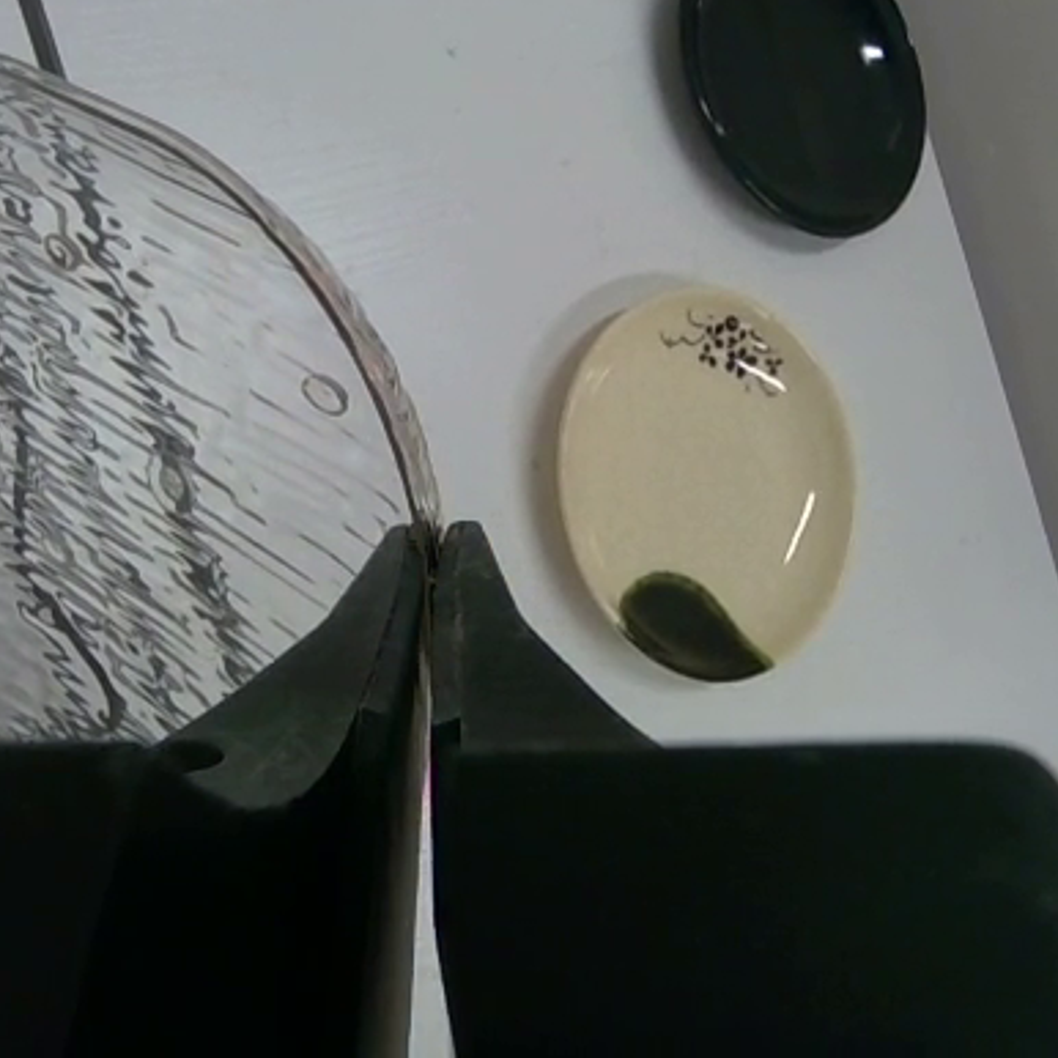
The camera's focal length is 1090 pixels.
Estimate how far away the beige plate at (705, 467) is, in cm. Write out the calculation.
Real size ≈ 15.1 cm
Edges: (707, 289), (707, 678)
Size in pixels = 678 − 289 = 389 px
Depth = focal length × real size ÷ size in pixels = 1090 × 15.1 ÷ 389 = 42.3 cm
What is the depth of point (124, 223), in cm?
16.1
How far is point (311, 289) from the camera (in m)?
0.156
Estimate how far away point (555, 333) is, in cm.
40.7
